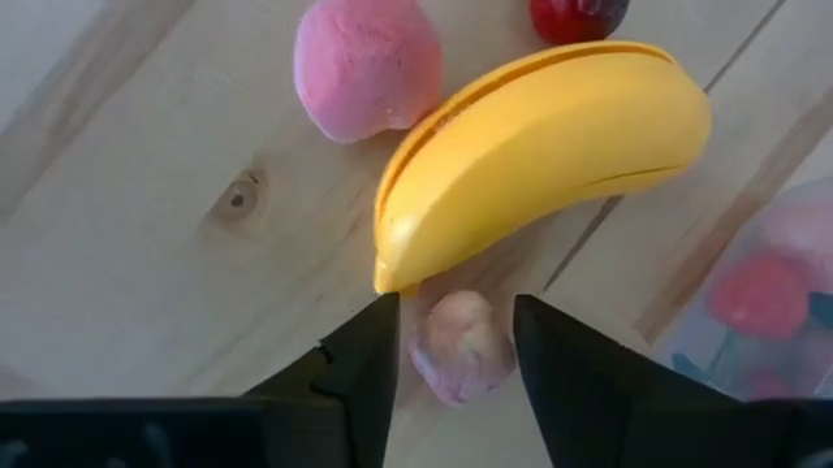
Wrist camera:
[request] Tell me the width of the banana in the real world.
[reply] 3.3cm
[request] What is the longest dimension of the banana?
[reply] 7.8cm
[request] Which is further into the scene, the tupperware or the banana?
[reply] the tupperware
